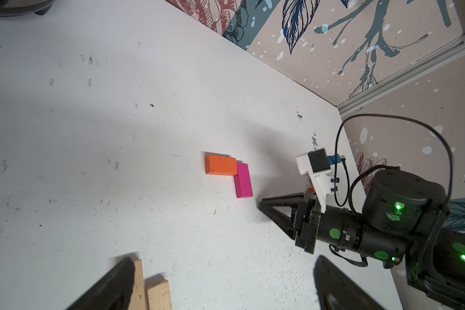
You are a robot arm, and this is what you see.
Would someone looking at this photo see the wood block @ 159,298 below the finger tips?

yes

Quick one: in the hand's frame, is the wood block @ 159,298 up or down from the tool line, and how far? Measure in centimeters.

down: 14.1 centimeters

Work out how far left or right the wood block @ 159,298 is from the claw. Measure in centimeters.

left: 7.3 centimeters

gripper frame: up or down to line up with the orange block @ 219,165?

down

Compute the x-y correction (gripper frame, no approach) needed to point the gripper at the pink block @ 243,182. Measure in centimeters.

right: 3.8 centimeters / down: 9.8 centimeters

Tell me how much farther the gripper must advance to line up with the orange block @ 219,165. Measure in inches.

8.6 inches

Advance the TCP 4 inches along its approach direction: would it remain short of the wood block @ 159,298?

no

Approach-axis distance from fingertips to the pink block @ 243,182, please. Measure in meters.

0.222 meters

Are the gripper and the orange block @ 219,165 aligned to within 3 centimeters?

no

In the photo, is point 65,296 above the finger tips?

no

